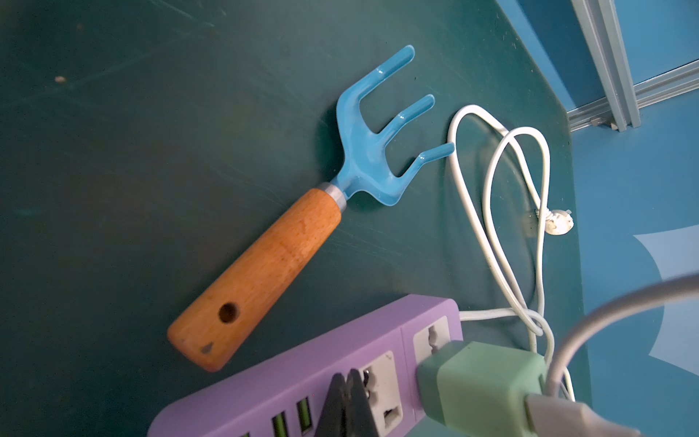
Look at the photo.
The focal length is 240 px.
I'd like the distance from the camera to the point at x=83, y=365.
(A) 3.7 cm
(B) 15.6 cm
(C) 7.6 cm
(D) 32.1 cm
C
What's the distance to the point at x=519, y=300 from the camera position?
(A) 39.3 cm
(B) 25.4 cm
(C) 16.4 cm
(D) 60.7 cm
B
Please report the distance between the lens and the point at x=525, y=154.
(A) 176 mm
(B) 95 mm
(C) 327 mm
C
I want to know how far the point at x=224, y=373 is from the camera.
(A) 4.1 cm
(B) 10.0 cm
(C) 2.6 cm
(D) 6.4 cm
B
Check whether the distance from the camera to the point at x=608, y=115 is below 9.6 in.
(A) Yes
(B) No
B
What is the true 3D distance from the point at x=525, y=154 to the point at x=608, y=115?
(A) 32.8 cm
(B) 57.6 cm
A
